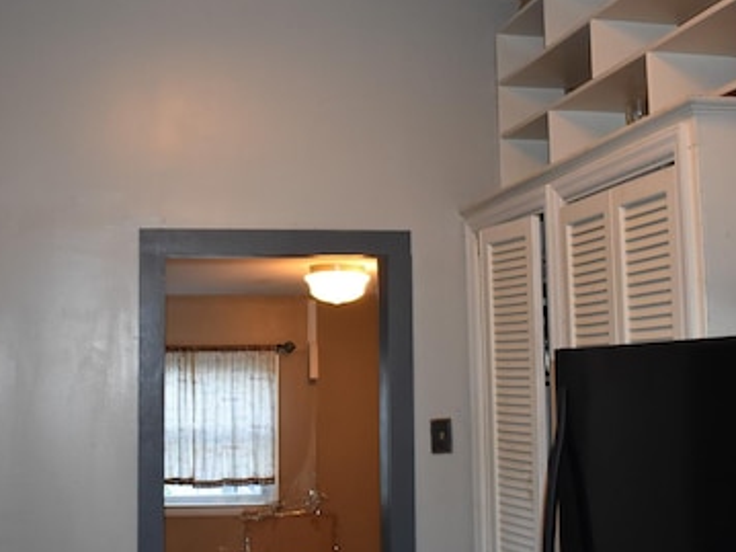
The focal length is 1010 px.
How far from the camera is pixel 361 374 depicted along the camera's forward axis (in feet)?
24.1

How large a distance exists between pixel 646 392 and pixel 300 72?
1.79m

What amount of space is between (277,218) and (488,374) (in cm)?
82

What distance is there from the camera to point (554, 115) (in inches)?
120

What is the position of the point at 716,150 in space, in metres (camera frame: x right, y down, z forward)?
(0.71, -0.26, 2.14)

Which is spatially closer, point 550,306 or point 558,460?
point 558,460

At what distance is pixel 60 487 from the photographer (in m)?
2.98

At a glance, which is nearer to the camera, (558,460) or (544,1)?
(558,460)

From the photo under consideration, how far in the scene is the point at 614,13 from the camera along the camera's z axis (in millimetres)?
2742

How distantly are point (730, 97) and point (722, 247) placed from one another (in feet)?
1.03

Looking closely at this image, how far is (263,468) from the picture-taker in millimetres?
7185

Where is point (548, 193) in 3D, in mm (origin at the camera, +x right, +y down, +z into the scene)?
(476, -219, 2748)

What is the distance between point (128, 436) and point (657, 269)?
5.36 feet

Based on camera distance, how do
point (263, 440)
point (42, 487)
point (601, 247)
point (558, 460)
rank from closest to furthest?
1. point (558, 460)
2. point (601, 247)
3. point (42, 487)
4. point (263, 440)

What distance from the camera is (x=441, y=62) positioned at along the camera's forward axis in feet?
11.2

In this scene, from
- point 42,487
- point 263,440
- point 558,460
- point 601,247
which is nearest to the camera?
point 558,460

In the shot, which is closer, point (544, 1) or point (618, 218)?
point (618, 218)

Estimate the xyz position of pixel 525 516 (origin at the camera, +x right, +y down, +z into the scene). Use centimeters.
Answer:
(44, 68, 295)

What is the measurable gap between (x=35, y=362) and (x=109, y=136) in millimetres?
738

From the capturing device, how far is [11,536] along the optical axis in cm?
293

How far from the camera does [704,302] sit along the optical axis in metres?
2.11

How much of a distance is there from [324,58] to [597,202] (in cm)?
117

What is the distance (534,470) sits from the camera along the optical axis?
2.89 m
